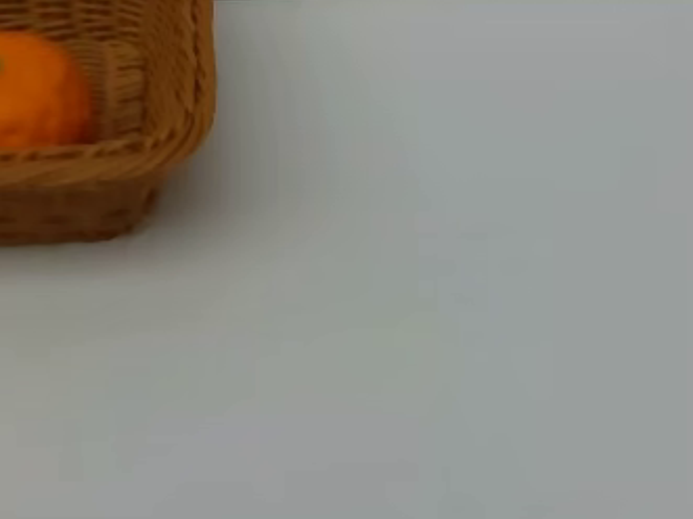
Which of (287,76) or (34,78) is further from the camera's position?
(287,76)

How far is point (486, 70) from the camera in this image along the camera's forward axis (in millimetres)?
640

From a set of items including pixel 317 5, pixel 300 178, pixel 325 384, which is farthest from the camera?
pixel 317 5

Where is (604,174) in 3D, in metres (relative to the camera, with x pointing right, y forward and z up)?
(0.115, 0.578, 0.038)

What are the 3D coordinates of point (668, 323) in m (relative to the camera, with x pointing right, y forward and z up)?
(0.128, 0.509, -0.026)

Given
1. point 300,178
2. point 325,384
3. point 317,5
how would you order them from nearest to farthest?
point 325,384, point 300,178, point 317,5

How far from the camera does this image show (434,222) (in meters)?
0.554

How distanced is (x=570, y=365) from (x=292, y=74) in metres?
0.228

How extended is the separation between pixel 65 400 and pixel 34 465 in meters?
0.032

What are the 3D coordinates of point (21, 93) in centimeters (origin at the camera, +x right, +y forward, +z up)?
(-13.1, 50.9, 6.7)

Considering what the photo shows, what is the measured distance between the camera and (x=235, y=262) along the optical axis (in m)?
0.534

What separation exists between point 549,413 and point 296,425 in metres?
0.095

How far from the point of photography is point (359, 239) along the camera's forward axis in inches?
21.46

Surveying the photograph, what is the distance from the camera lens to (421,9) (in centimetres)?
68.2

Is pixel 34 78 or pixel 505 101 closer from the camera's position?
pixel 34 78

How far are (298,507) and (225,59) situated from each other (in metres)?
0.285

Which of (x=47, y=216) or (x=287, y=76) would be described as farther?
(x=287, y=76)

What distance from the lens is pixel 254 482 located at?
17.60 inches

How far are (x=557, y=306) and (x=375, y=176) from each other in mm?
111

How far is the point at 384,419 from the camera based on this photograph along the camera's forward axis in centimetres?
47.0

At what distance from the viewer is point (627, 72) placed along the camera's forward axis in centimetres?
63.8

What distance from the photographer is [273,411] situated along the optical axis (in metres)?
0.472

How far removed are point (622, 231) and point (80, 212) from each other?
0.230 meters
